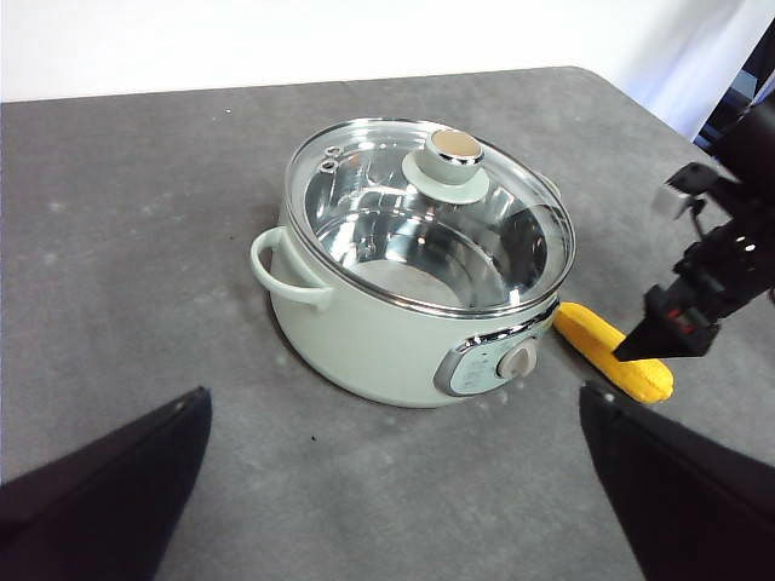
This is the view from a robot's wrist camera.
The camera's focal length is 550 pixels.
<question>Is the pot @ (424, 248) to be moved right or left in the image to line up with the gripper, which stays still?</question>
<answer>left</answer>
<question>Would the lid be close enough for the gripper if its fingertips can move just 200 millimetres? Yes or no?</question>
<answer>no</answer>
